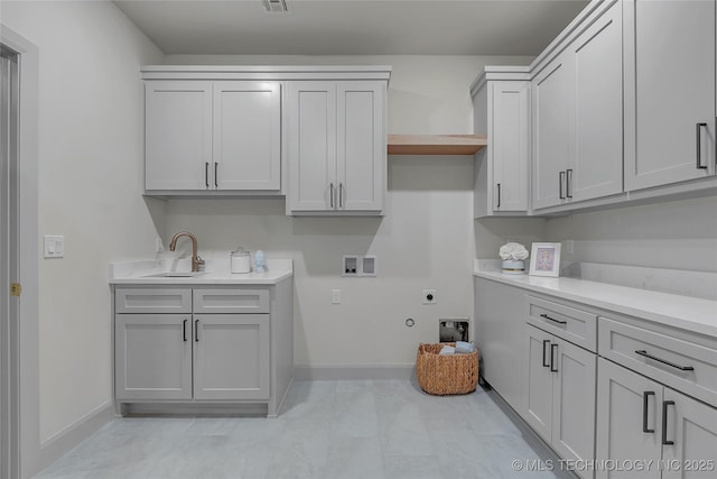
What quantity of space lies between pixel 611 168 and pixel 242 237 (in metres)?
2.56

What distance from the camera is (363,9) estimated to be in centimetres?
257

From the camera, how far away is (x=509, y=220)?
3225 millimetres

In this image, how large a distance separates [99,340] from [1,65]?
5.02 feet

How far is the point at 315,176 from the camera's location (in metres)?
2.84

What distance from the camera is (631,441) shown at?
138cm

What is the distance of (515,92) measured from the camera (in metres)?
2.83

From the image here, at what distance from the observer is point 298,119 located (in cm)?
283

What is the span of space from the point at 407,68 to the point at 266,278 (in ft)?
6.79

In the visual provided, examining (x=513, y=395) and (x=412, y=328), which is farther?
(x=412, y=328)

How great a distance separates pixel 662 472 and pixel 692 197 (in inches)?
49.7

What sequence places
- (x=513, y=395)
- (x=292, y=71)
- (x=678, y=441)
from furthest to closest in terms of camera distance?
(x=292, y=71) → (x=513, y=395) → (x=678, y=441)

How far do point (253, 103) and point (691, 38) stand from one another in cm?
244

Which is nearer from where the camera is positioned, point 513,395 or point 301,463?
point 301,463

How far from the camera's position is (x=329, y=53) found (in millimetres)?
3180

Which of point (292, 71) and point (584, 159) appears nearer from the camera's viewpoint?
point (584, 159)

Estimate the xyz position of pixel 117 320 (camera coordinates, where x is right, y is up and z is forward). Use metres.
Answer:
(-1.54, -0.52, 2.48)

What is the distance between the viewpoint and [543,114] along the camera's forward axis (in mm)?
2590

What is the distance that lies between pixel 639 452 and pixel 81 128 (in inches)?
119

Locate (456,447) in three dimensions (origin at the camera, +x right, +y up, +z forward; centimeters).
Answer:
(54, -115, 215)

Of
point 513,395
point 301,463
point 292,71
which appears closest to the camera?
point 301,463

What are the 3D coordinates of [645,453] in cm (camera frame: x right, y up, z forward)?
(97, -72, 131)

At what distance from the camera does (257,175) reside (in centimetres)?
284
